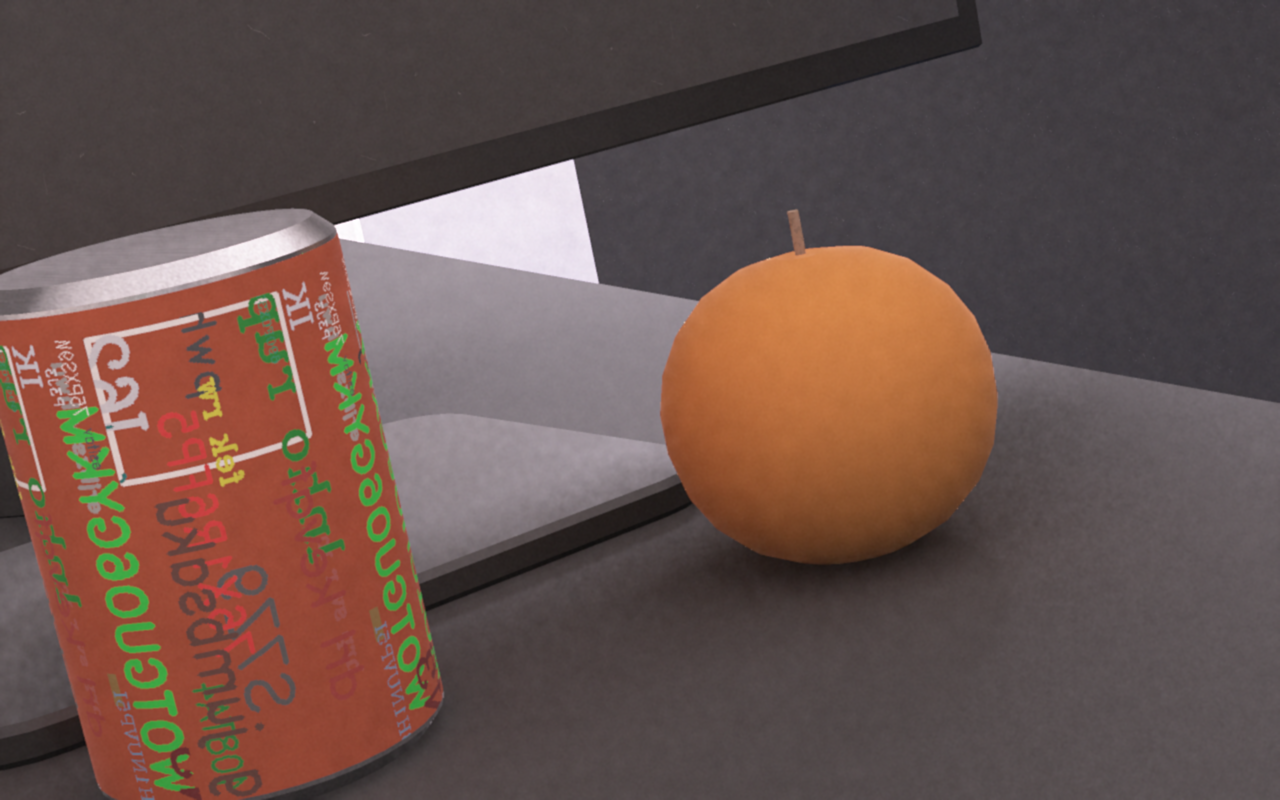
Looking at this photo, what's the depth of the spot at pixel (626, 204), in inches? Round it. 64 inches.
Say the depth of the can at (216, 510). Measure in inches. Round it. 17 inches.
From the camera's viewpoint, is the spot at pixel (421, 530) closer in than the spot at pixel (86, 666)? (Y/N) N.
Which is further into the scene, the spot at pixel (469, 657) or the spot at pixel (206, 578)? The spot at pixel (469, 657).
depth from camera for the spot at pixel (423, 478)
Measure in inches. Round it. 25 inches.
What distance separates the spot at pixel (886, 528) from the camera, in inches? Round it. 19 inches.
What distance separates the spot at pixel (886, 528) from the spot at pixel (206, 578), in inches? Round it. 6 inches.
